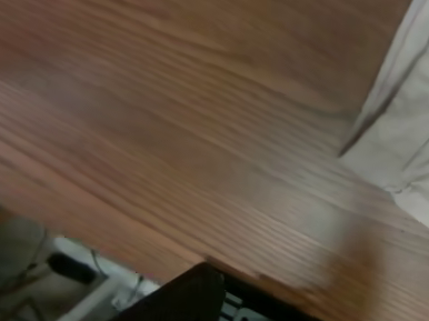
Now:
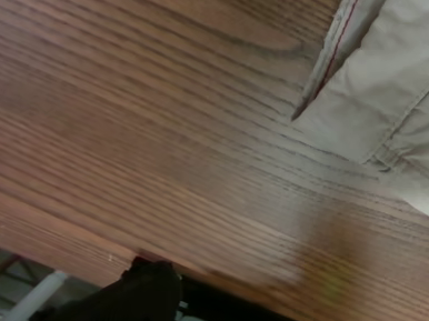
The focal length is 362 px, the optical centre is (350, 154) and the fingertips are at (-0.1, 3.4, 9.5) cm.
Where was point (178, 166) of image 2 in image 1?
[250, 189]
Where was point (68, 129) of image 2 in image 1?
[176, 161]
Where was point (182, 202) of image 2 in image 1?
[248, 217]
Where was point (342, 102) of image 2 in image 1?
[372, 147]
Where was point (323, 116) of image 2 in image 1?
[360, 155]
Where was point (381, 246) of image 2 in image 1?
[394, 255]
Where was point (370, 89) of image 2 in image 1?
[391, 139]
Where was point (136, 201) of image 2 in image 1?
[212, 216]
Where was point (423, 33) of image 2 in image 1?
[423, 106]
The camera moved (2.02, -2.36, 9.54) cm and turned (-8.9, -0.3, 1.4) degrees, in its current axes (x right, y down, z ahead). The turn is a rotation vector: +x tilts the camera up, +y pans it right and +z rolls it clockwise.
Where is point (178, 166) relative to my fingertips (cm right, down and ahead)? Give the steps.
In image 1: (250, 189)
Lens distortion: small
Without the rotation = (250, 189) rotated by (8.9, 0.3, -1.4) degrees = (253, 135)
Parallax in x = 253 − 178 = 75 px
Pixels from centre = 253 − 350 = -97 px
Depth = (focal length × move right − pixels from centre × move ahead) ÷ parallax = (362 × 2.02 − (-97) × 9.54) ÷ 75 = (731.24 − (-925.38)) ÷ 75 = 1656.62 ÷ 75 = 22.1 cm
Right of the camera = (x − centre x) × depth ÷ focal length = (178 − 350) × 22.1 ÷ 362 = -10.5 cm
Down from the camera = (y − centre y) × depth ÷ focal length = (166 − 154) × 22.1 ÷ 362 = 0.7 cm
From the fingertips = (right, down, depth) − fingertips = (-10.5, 0.7, 22.1) − (-0.1, 3.4, 9.5) = (-10.4, -2.7, 12.6) cm
Between the fingers? no
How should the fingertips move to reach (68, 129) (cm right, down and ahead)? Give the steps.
In image 1: (176, 161)
Lens distortion: small
Without the rotation = (176, 161) rotated by (8.9, 0.3, -1.4) degrees = (176, 109)
Parallax in x = 176 − 68 = 108 px
Pixels from centre = 176 − 350 = -174 px
Depth = (focal length × move right − pixels from centre × move ahead) ÷ parallax = (362 × 2.02 − (-174) × 9.54) ÷ 108 = (731.24 − (-1659.96)) ÷ 108 = 2391.2 ÷ 108 = 22.1 cm
Right of the camera ≈ -17.5 cm
Down from the camera ≈ -1.5 cm
From the fingertips = (right, down, depth) − fingertips = (-17.5, -1.5, 22.1) − (-0.1, 3.4, 9.5) = (-17.4, -4.9, 12.6) cm
Between the fingers? no
